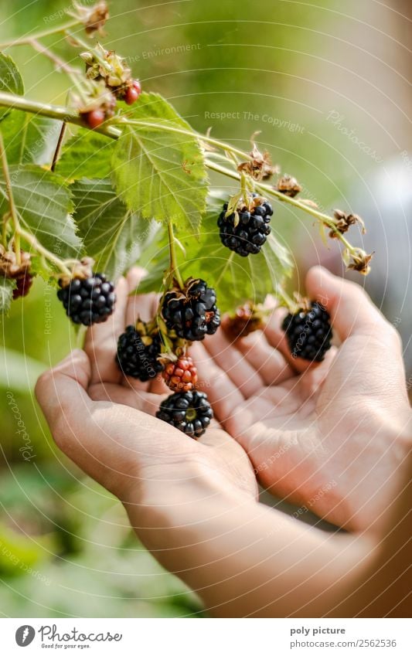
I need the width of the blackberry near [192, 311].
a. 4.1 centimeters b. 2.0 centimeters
b. 2.0 centimeters
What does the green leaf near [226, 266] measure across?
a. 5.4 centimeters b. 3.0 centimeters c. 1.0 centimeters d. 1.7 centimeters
a. 5.4 centimeters
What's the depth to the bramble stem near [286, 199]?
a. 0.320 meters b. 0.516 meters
a. 0.320 meters
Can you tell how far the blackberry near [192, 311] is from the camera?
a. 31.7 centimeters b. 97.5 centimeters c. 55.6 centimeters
a. 31.7 centimeters
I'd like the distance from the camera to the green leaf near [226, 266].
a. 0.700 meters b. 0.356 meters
b. 0.356 meters
